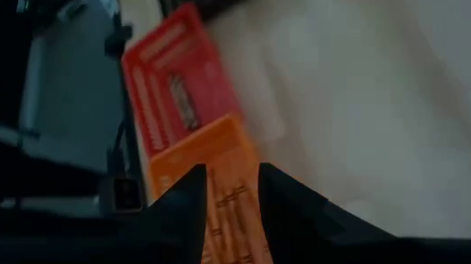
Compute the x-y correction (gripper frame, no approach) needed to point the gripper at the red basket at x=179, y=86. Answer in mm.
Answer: Left by 44mm and down by 31mm
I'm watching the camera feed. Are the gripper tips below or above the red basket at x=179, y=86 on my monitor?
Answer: Below
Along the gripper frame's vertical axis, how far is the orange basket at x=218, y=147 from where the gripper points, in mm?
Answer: Down by 77mm
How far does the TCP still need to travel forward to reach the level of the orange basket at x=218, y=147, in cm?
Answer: 18.6cm
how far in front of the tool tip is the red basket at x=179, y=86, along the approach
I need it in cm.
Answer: 27.2cm
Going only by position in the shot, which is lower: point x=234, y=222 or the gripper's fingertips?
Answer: Point x=234, y=222
